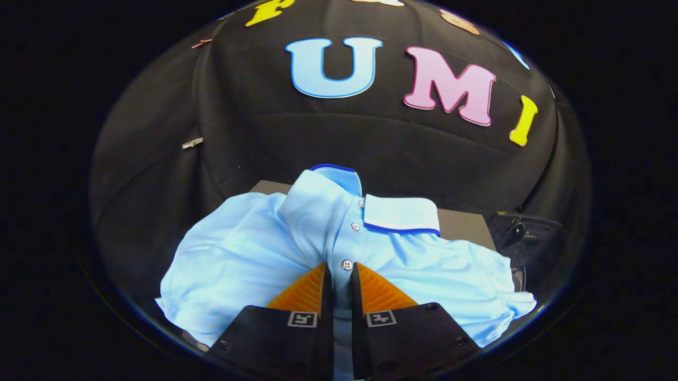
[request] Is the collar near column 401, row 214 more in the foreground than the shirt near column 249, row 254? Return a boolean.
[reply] false
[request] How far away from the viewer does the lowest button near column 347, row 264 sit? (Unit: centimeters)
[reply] 12.9 cm, roughly.
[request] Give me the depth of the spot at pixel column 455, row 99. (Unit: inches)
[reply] That's 17.2 in.
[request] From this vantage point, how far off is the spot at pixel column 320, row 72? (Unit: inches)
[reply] Its depth is about 17.8 in.
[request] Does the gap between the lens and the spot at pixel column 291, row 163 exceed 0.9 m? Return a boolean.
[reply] false
